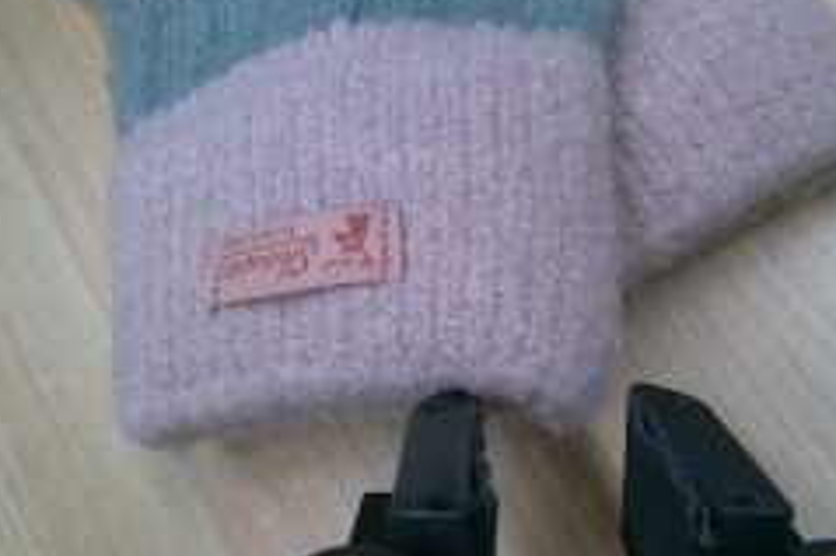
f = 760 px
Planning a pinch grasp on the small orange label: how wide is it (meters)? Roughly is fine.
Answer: 0.01
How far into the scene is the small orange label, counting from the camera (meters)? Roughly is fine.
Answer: 0.11
